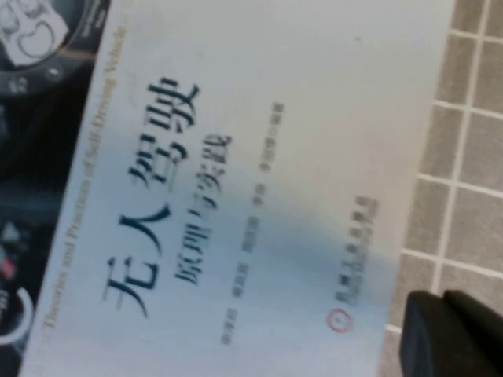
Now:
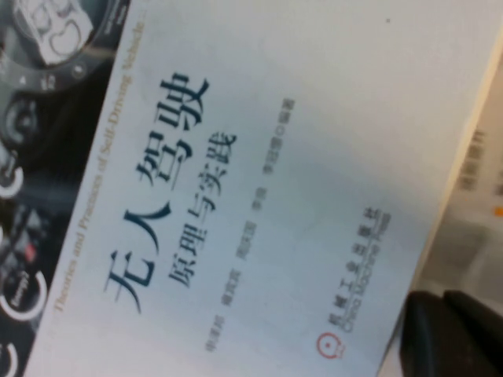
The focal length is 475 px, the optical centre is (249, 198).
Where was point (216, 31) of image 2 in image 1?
out of view
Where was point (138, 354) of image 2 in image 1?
out of view
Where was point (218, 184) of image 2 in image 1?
moved
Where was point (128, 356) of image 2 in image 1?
out of view
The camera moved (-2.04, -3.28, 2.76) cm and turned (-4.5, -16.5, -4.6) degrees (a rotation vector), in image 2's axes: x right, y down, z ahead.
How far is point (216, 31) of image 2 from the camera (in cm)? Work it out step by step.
Match in image 1: out of view, so can't triangulate
Depth ~ 12.6 cm
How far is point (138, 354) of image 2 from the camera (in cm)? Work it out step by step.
Match in image 1: out of view, so can't triangulate
Depth ~ 13.7 cm
